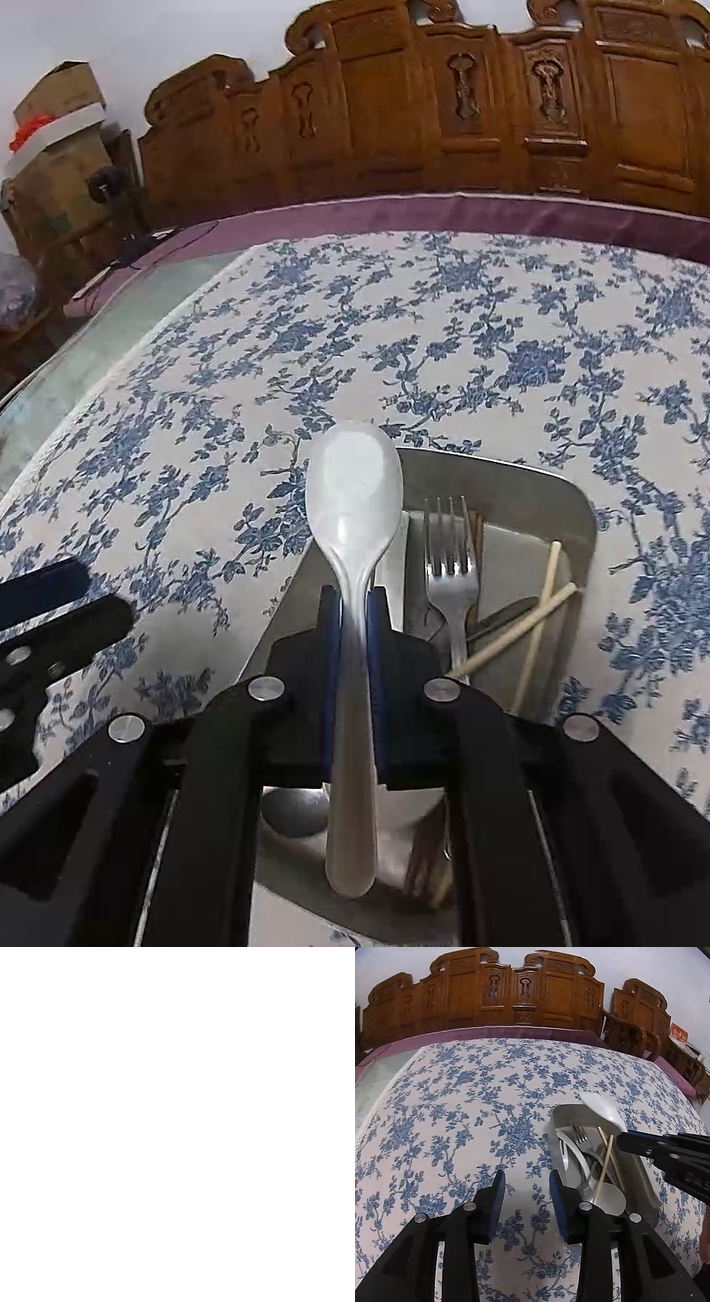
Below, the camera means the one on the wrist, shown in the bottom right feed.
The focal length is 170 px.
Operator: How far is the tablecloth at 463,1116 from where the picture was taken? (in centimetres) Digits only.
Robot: 28.8
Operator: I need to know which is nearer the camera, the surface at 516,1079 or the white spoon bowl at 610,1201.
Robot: white spoon bowl at 610,1201
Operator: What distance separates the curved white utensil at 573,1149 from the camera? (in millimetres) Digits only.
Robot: 238
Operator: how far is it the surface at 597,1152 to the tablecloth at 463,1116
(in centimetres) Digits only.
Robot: 24.6
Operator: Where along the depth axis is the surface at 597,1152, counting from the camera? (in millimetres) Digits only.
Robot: 263
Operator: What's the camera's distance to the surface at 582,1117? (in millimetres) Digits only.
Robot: 277
